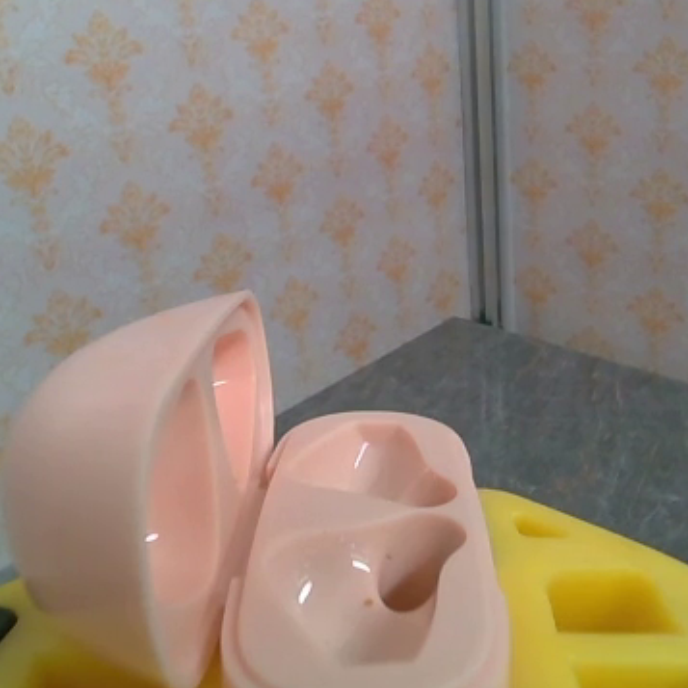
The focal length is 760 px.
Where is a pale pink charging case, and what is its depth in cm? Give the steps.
Location: (338, 552)
Opposite edges: (4, 502), (478, 502)
Apparent size = 478 - 4 = 474 px
Real size: about 4.1 cm
Distance from the camera = focal length * real size / apparent size = 760 * 4.1 / 474 = 6.6 cm
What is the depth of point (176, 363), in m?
0.06
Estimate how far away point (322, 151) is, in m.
0.71
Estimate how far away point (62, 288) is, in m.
0.55
